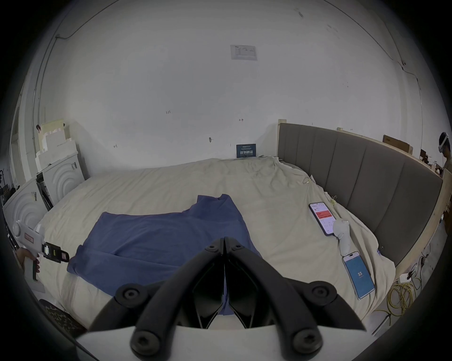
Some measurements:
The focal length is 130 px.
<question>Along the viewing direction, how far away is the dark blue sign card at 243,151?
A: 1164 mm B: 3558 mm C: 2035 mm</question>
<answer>A</answer>
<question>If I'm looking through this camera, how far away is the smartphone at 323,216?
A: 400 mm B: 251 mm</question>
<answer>A</answer>
